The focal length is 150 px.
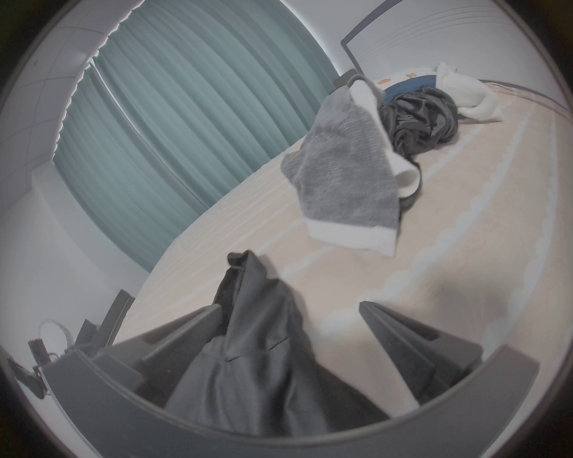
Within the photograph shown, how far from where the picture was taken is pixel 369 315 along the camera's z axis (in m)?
0.079

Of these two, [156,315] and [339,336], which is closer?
[339,336]

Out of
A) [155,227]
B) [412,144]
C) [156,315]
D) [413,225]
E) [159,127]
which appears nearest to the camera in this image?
[413,225]

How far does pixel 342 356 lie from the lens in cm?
8.5

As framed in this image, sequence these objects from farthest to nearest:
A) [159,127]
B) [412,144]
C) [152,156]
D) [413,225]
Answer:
[152,156] > [159,127] > [412,144] > [413,225]

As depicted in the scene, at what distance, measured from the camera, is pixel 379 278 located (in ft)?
0.362

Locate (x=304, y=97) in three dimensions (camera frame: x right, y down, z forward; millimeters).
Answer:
(157, -1087, 1040)

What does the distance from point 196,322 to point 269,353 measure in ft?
0.221

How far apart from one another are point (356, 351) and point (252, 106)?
146.5 cm

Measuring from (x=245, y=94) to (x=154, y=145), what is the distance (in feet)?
3.078

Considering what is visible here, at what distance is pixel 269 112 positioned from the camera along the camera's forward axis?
1074 mm

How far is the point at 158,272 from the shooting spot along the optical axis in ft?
2.286

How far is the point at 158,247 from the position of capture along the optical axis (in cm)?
165.8

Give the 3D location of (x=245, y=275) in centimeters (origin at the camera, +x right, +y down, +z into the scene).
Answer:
(-4.7, 5.4, 17.3)

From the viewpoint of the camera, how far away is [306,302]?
0.134 metres

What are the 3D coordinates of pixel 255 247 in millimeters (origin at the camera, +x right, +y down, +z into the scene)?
(-52, 31, 260)

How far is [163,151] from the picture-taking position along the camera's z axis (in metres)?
1.095

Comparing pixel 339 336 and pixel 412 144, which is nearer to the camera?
pixel 339 336

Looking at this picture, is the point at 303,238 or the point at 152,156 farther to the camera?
the point at 152,156

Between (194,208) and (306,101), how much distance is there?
1456mm

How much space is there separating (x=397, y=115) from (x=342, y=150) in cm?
13.0

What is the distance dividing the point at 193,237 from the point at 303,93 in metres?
1.344

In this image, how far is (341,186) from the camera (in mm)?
145
